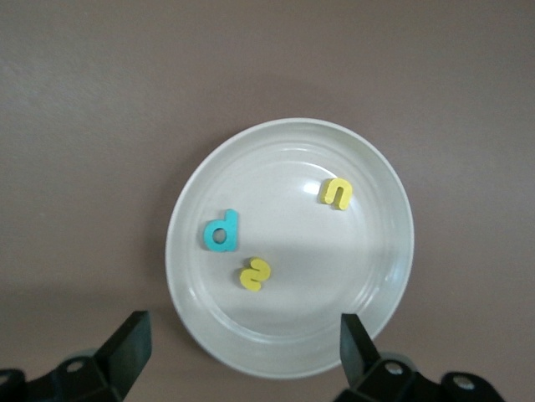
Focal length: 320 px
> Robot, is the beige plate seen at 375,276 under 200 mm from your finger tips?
yes
